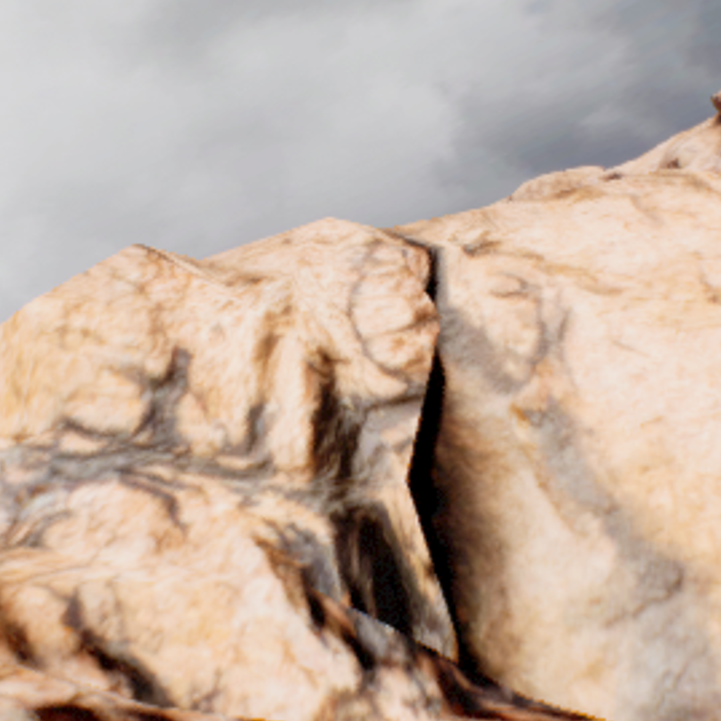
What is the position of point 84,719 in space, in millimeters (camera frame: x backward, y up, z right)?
(-4675, -1734, -1378)

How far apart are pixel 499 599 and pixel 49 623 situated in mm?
4421

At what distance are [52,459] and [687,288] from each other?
8.42 metres

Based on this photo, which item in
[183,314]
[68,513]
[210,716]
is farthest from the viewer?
[183,314]

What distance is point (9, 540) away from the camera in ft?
23.5

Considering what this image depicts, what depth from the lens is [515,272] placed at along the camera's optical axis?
12.0 m

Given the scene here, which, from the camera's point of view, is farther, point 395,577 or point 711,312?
point 711,312

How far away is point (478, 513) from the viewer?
9362 millimetres

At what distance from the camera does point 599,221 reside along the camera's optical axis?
1327 cm

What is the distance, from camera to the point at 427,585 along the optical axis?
800cm

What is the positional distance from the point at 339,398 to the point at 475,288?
13.3 feet

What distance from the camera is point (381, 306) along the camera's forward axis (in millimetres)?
10108

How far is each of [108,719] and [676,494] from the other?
22.0ft

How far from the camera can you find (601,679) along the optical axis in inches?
334

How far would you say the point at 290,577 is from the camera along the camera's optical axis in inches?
270

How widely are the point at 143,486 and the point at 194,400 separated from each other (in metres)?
1.04

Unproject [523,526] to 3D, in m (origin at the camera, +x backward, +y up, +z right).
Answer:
(-9.39, -1.65, 1.70)

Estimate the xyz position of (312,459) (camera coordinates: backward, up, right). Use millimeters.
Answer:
(-8140, -843, -444)

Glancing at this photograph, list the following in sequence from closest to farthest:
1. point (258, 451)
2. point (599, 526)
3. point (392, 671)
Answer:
point (392, 671), point (258, 451), point (599, 526)

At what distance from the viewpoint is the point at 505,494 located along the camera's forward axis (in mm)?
9587

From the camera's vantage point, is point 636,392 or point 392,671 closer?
point 392,671

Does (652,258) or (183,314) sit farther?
(652,258)

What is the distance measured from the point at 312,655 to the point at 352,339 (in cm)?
380
